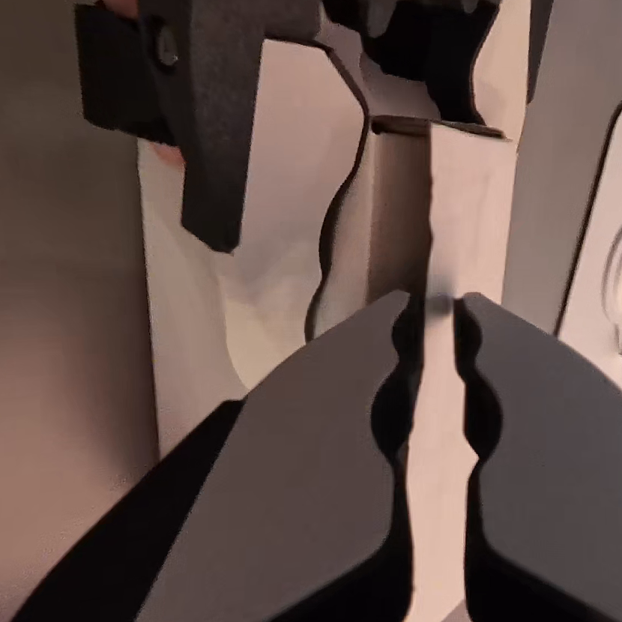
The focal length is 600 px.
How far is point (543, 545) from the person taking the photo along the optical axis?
0.219ft

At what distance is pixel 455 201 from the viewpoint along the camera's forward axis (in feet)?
0.459

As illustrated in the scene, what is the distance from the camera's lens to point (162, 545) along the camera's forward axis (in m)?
0.078

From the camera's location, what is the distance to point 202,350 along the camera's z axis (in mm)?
198

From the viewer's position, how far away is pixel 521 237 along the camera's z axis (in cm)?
34.6
